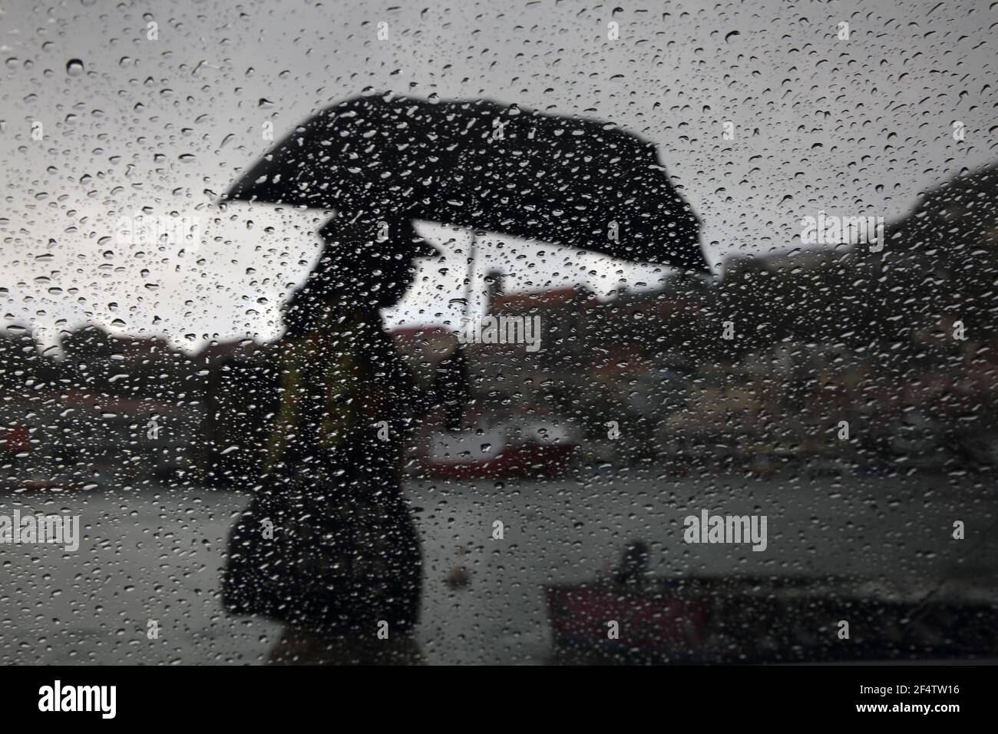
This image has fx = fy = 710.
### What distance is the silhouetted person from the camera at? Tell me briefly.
1.47 meters.

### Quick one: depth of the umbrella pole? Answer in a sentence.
The depth is 1.51 meters.

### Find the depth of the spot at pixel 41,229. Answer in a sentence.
It's 1.48 meters away.

